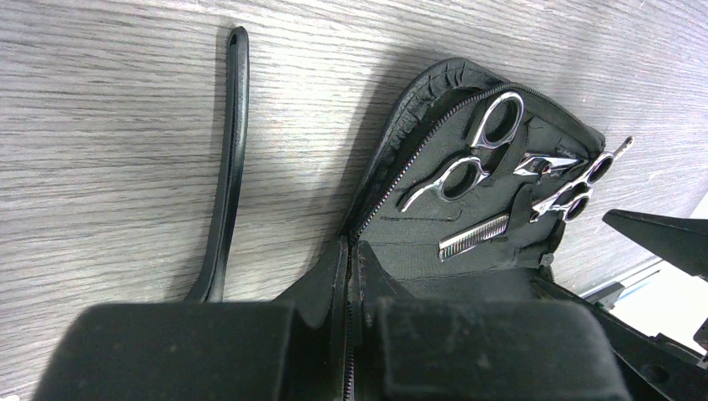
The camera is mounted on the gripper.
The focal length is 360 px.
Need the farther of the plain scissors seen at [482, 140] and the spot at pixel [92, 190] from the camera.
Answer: plain scissors seen at [482, 140]
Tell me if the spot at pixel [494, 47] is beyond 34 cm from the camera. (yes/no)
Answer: no
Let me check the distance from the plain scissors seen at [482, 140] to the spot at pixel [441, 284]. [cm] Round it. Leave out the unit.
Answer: 9
